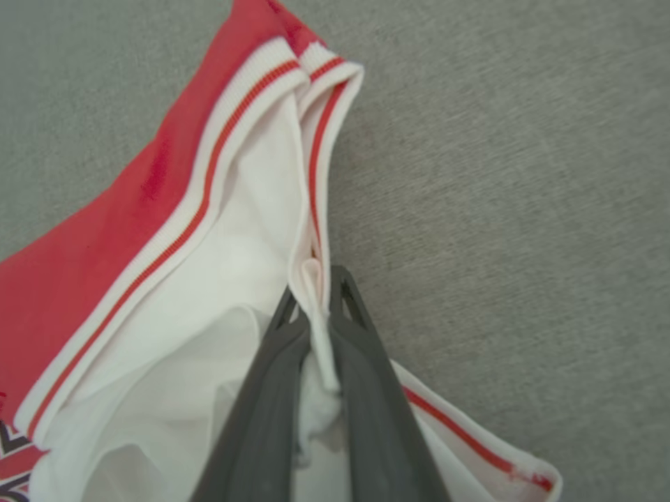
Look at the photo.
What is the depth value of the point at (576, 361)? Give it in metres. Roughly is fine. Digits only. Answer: 0.11
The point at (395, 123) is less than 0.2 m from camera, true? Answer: Yes
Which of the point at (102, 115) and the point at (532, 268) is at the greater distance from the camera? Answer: point at (102, 115)
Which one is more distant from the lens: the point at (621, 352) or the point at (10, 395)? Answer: point at (10, 395)
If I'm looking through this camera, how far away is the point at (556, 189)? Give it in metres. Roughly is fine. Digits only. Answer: 0.12
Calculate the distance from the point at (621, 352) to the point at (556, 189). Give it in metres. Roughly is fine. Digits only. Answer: 0.05
